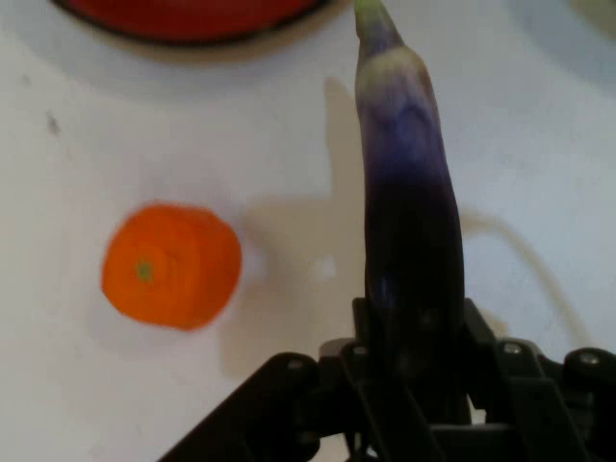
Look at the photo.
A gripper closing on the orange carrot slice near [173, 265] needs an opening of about 7 cm.
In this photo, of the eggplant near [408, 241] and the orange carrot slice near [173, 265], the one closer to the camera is the eggplant.
